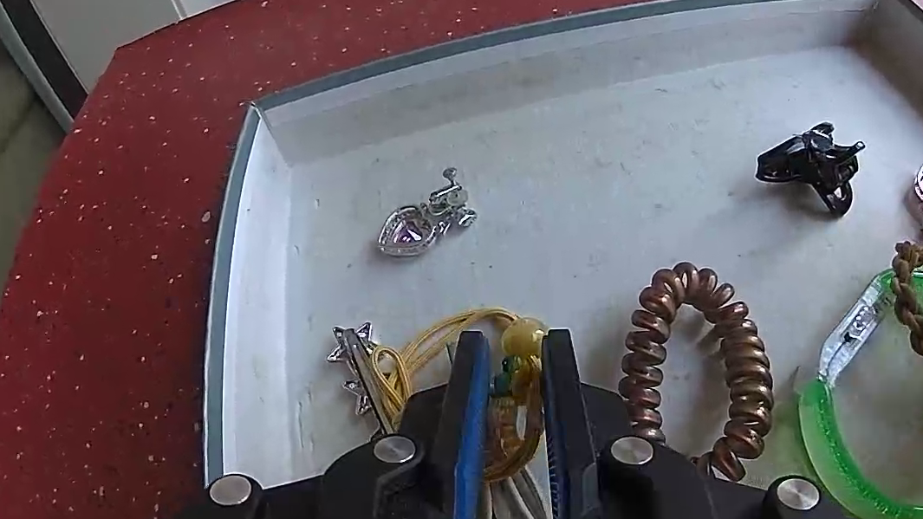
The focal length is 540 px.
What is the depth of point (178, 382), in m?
0.152
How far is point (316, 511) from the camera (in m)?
0.062
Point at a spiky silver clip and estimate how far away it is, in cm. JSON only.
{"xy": [355, 363], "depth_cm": 14.1}
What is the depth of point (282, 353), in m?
0.152
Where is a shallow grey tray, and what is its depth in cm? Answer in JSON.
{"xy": [269, 224], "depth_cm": 17.2}
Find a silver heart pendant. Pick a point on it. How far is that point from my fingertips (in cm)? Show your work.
Where the fingertips would meet: at (516, 348), depth ≈ 13.1 cm
Silver heart pendant: at (420, 224), depth ≈ 17.1 cm
Ahead = object depth - fingertip depth = 17.1 - 13.1 = 4.0 cm
Right of the fingertips ≈ -3.1 cm
Down from the fingertips ≈ -3.0 cm
Distance = √(ahead² + right² + down²) = √(4.0² + (-3.1)² + (-3.0)²) = 5.9 cm
